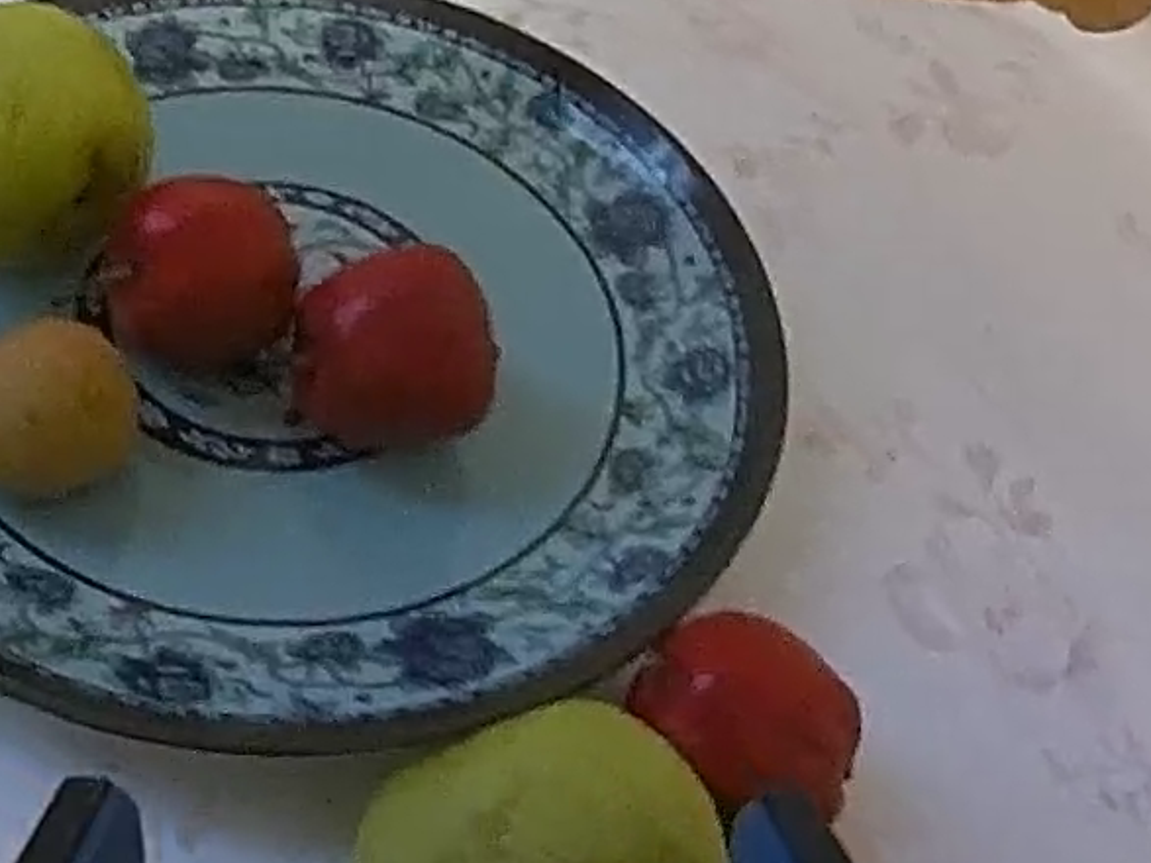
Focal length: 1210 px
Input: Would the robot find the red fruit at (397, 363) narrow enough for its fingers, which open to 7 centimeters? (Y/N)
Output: Y.
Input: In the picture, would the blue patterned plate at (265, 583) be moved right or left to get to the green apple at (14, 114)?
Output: Left.
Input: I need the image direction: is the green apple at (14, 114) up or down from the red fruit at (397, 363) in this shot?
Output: Up.
